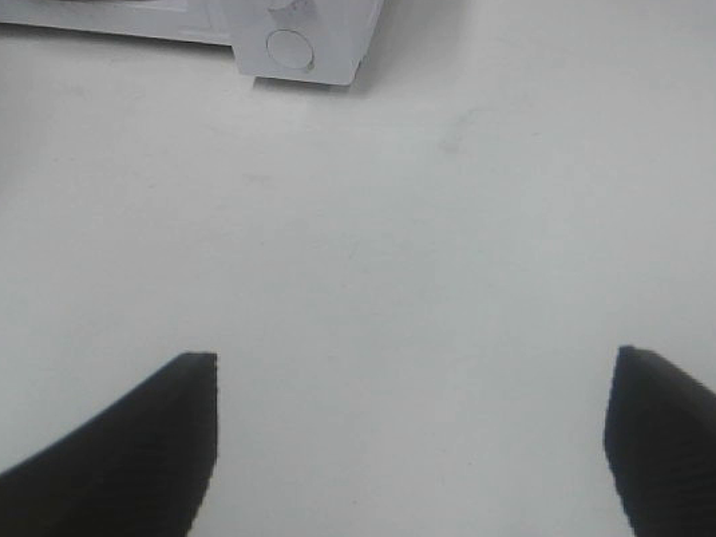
Query: Please give the horizontal and the vertical move that line up the jaws with the round button at (289, 48). Report lengths in millimeters. Roughly is fine. Use signs: + is right and down.
Result: [-84, -16]
Query: In gripper-forward terms, how far away is the round button at (289, 48) from the tips (millimeters)? Roughly is fine.
Result: 417
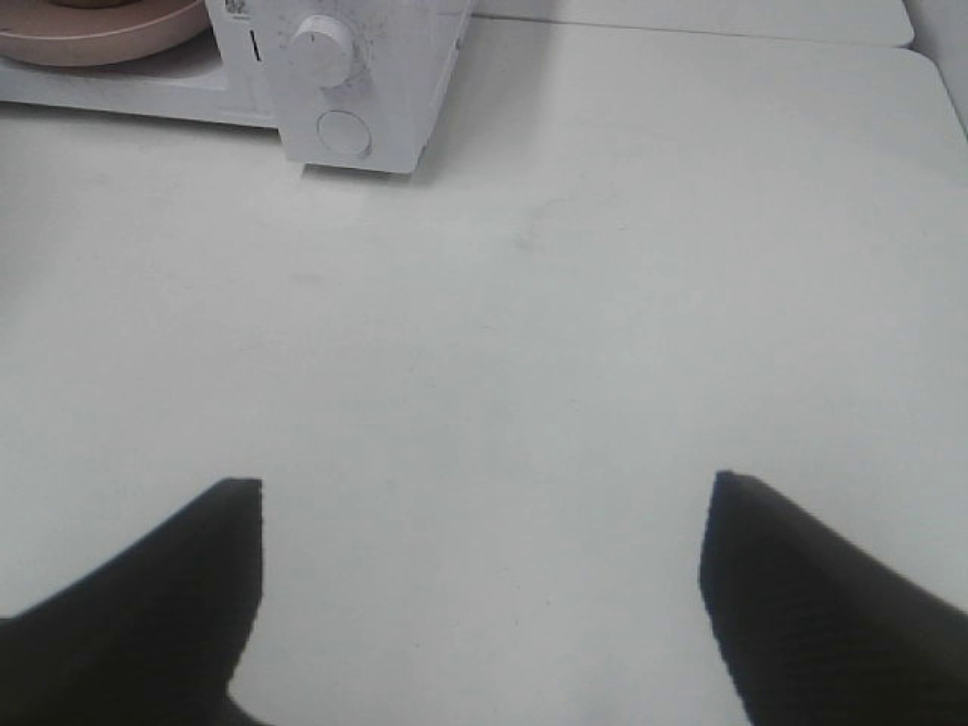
Query: Please give the horizontal and the vertical move that line up the jaws with the round button at (324, 46). Report lengths in millimeters. Roughly is fine. Use signs: + is right and down.
Result: [-84, -71]
Query: In gripper-forward terms, how far away is the round button at (324, 46) from the tips (millimeters)? Roughly is fine.
Result: 367
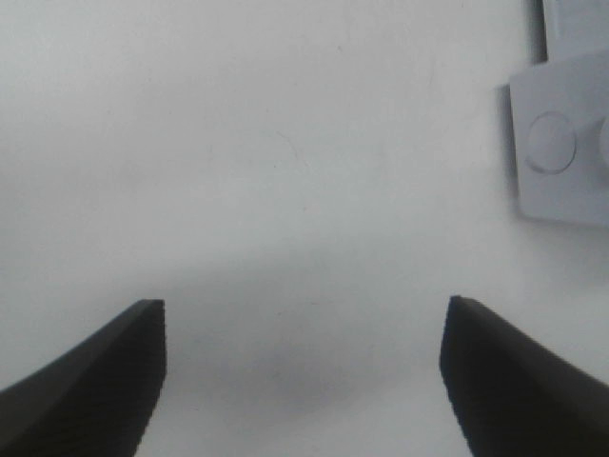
Query: In gripper-forward terms, how far away is the round button at (550, 152) from the tips (millimeters)? Roughly is fine.
Result: 183
